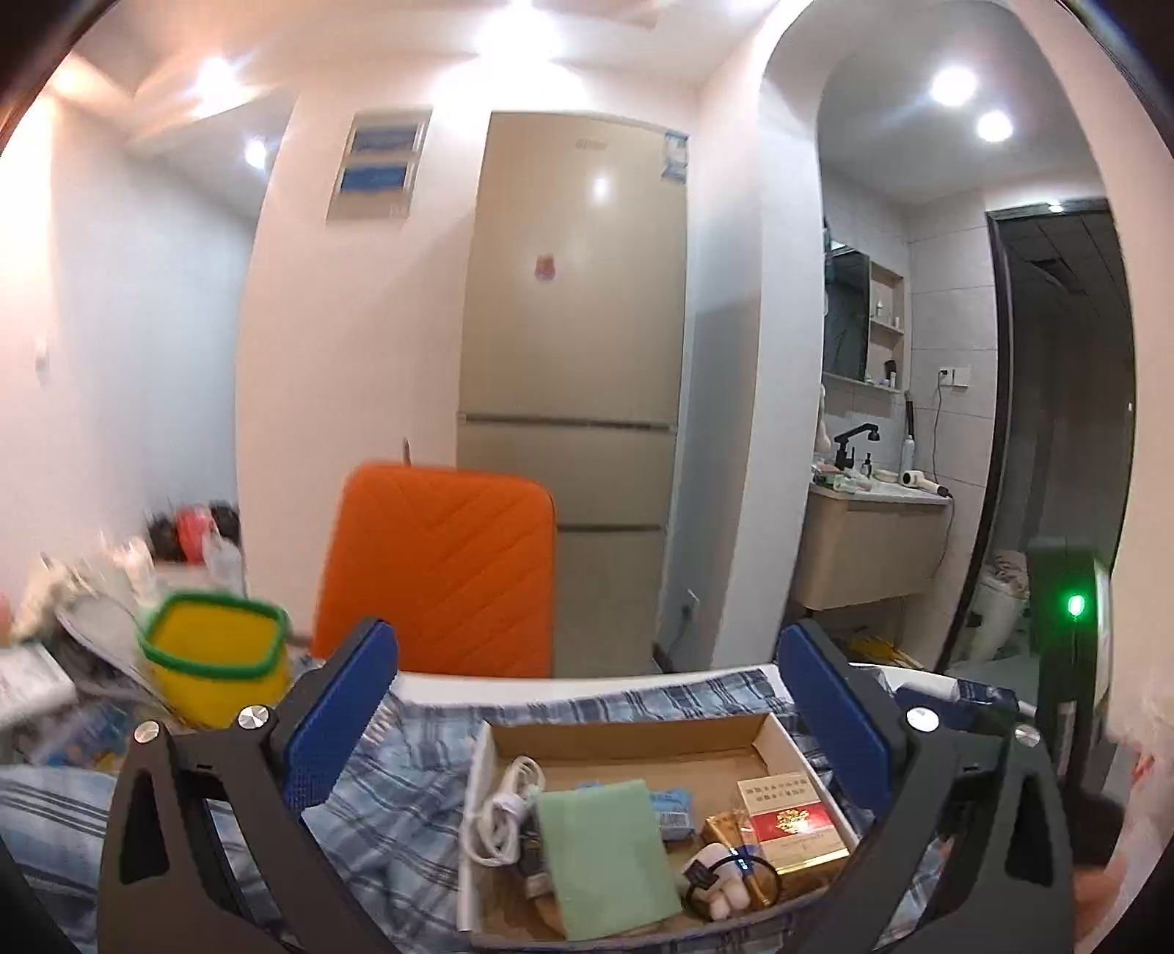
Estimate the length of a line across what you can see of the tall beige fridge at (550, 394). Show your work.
Real size ≈ 50.7 cm
Edges: (460, 388), (678, 403)
Size in pixels = √((678 − 460)² + (403 − 388)²) = 219 px
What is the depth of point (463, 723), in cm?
34.8
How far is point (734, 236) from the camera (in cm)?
122.4
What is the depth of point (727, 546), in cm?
129.1
